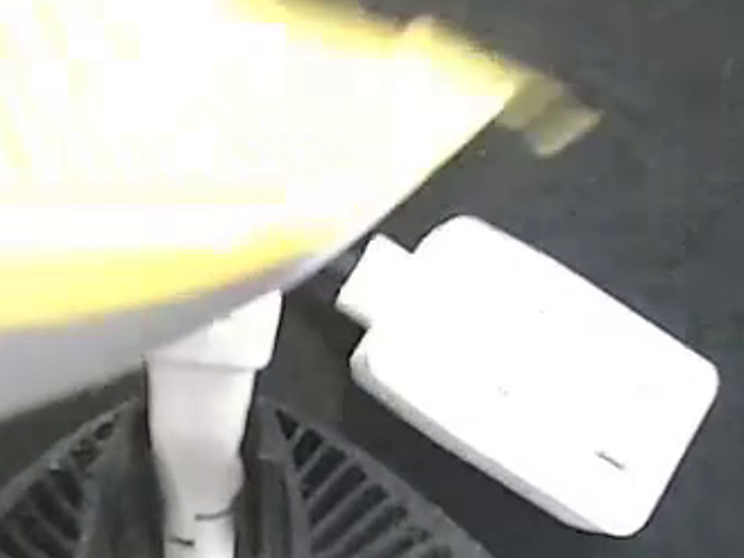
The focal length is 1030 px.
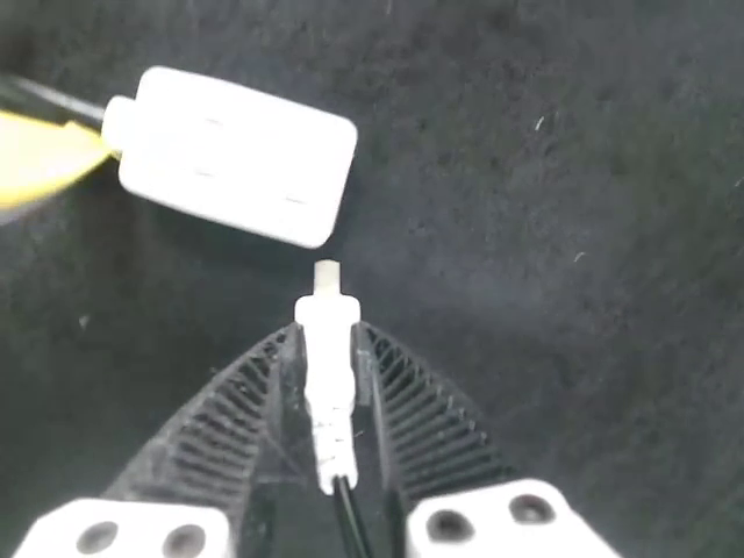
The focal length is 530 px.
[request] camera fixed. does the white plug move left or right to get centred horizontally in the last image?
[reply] right
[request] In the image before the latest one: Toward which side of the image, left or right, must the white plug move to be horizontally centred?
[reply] left
